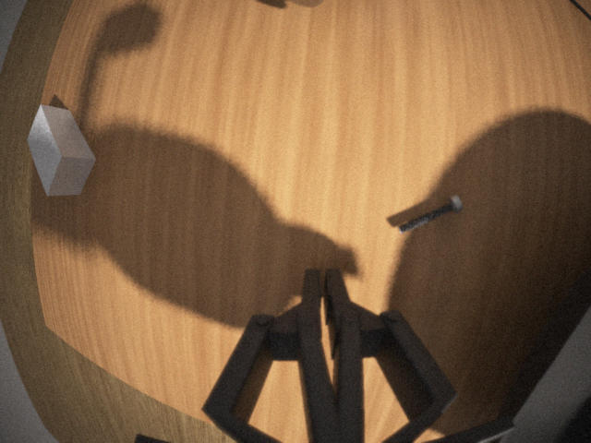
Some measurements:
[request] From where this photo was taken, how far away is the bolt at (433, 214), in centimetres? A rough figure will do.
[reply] Roughly 10 centimetres.
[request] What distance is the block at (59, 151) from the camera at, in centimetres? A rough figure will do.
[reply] 12 centimetres from the camera.
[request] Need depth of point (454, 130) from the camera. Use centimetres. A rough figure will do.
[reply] Somewhere near 10 centimetres.
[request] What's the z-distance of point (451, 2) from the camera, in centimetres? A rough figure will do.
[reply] Roughly 9 centimetres from the viewpoint.
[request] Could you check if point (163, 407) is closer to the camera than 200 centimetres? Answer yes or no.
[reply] Yes.
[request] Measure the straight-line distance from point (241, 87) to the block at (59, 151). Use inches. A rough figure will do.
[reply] About 5 inches.
